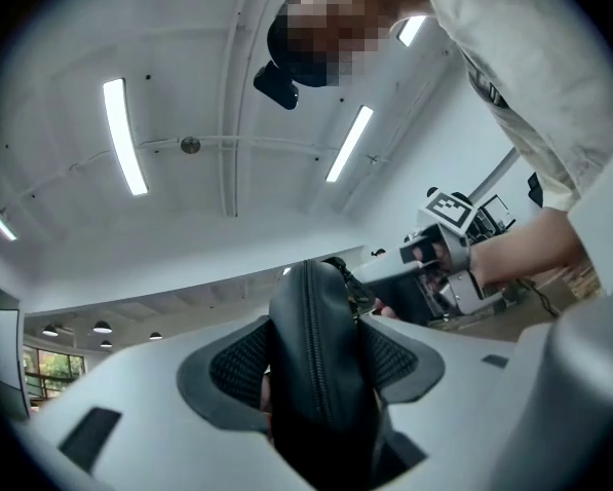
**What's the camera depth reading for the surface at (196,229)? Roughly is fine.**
About 2.3 m.

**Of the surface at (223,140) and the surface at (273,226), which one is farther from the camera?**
The surface at (273,226) is more distant.

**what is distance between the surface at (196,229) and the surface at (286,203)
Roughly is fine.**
Looks like 1.8 m.

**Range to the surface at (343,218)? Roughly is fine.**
3.6 m from the camera.

